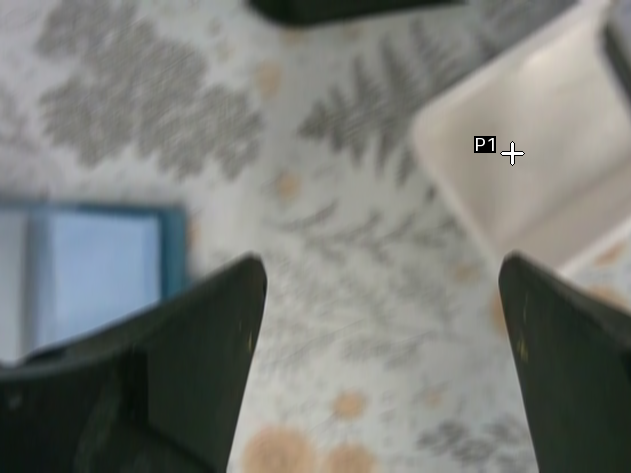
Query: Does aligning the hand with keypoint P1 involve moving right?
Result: yes
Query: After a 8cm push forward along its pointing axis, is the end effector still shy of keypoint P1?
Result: yes
